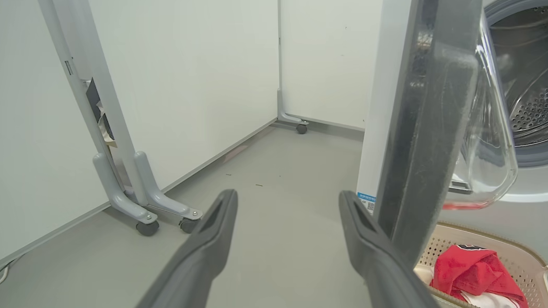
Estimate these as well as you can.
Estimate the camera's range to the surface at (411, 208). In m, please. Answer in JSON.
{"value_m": 0.139}
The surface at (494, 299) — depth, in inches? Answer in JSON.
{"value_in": 16.1}
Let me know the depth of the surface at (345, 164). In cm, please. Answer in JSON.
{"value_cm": 110.6}
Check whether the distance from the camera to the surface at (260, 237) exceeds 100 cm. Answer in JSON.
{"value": false}
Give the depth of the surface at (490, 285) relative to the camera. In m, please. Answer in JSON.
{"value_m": 0.424}
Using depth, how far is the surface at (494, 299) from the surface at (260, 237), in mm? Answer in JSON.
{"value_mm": 533}
